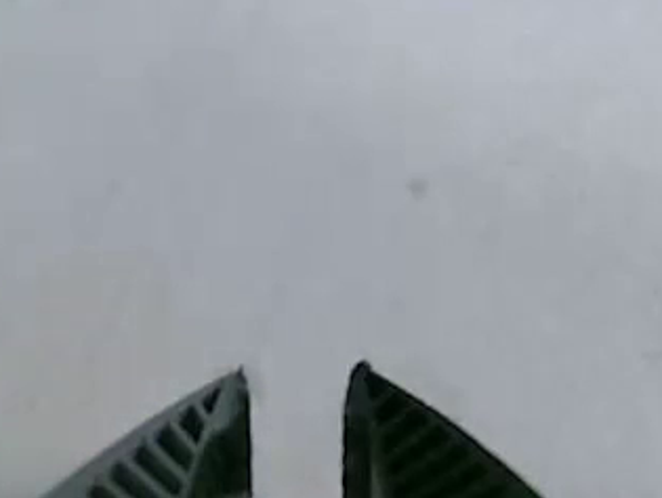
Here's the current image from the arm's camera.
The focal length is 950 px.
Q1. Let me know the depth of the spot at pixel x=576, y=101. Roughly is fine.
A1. About 9 inches

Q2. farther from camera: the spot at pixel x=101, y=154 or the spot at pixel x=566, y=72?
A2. The spot at pixel x=566, y=72

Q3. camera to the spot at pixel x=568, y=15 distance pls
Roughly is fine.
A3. About 9 inches

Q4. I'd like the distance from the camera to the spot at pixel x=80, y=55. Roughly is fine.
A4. About 8 inches

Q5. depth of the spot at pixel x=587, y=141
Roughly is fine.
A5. About 8 inches

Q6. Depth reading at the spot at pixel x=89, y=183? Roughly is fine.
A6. About 7 inches

